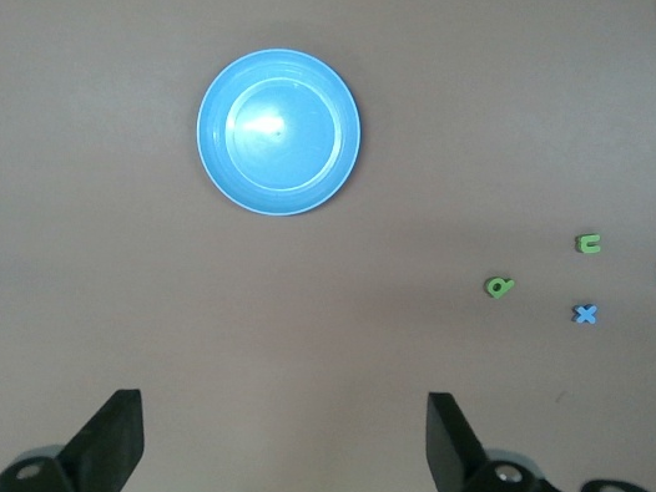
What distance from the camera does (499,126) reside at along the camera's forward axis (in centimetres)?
60.5

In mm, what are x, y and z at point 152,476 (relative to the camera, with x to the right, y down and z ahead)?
(-253, 333, 693)

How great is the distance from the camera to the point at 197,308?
0.65 m

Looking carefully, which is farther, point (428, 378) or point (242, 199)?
point (428, 378)

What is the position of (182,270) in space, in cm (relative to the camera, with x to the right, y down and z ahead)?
(-19.3, 3.3, 63.9)

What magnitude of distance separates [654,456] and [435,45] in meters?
0.63

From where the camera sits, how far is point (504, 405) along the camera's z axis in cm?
67.0

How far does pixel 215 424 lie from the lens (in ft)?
2.22

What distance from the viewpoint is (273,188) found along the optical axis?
0.61 metres

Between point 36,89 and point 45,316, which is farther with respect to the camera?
point 45,316

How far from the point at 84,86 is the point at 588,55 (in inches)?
24.69

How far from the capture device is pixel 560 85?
0.60 metres

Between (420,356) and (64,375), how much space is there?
0.50m

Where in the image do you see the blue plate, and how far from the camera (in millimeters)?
[279,133], 601 millimeters

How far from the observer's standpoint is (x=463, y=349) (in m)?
0.66

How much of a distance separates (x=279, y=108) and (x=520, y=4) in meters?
0.32

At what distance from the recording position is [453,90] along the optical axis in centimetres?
59.8
